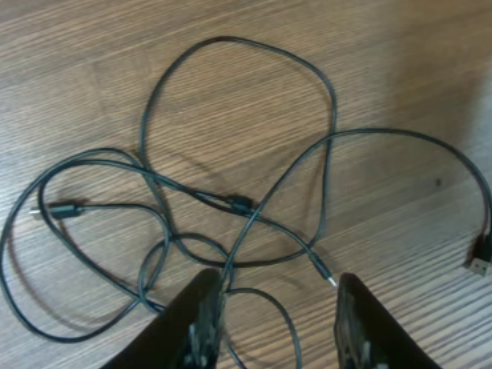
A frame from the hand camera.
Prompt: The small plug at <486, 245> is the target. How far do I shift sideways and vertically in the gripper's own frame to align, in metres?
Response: You'd move 0.172 metres to the right and 0.170 metres down.

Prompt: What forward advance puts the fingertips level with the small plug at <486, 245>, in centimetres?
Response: Something like 21.9 centimetres.

